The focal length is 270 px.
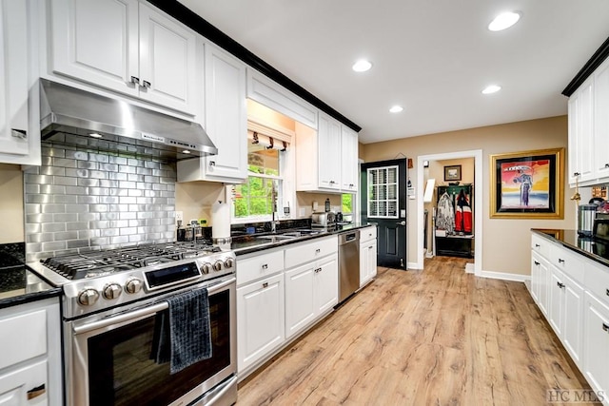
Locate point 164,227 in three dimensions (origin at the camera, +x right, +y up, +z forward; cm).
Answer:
(-102, -18, 200)

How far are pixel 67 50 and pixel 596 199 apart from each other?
4.56 m

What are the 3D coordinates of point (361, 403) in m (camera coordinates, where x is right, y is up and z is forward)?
(0.35, -1.25, 1.70)

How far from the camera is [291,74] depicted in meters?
2.66

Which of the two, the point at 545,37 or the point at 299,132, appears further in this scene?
the point at 299,132

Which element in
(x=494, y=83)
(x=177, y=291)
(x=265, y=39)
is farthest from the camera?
(x=494, y=83)

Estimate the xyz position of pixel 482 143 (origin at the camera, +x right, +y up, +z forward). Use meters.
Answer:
(2.93, 0.98, 4.50)

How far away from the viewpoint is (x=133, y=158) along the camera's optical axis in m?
1.85

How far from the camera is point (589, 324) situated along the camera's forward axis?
170 centimetres

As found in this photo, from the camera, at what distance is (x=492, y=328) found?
2.67 meters

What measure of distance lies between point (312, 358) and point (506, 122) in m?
4.49

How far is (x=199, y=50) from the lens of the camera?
1.92 m

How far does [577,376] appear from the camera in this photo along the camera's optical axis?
6.35 feet

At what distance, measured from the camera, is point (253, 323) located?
1912 mm

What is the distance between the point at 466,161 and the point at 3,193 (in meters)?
7.43

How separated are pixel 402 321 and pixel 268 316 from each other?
1547 mm

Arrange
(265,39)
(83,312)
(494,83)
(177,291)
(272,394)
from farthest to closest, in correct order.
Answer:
(494,83), (265,39), (272,394), (177,291), (83,312)

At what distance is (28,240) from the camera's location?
1.44 m

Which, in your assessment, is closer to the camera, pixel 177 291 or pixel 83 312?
pixel 83 312

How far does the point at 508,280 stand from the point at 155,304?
4.98m

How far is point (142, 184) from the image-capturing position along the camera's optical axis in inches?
74.4

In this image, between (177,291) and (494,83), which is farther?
(494,83)

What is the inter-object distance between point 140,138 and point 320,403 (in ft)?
6.12
